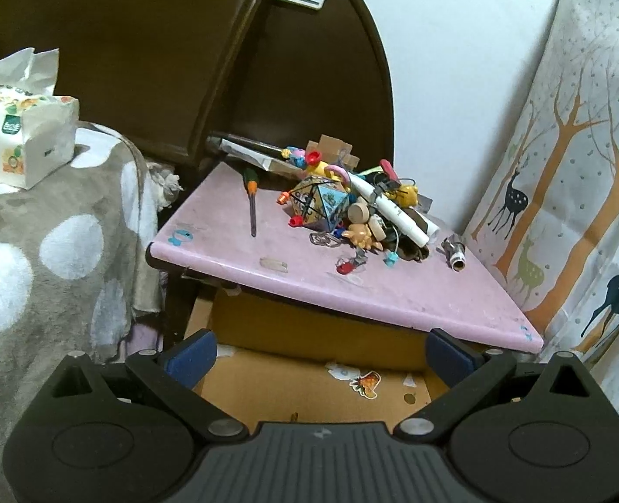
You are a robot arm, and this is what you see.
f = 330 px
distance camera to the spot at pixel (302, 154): 52.5cm
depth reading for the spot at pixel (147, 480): 4.1cm
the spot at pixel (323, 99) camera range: 54.2cm
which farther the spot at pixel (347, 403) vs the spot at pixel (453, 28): the spot at pixel (453, 28)
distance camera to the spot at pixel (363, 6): 45.4cm
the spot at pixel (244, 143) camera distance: 57.0cm
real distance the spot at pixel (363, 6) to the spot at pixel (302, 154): 30.1cm
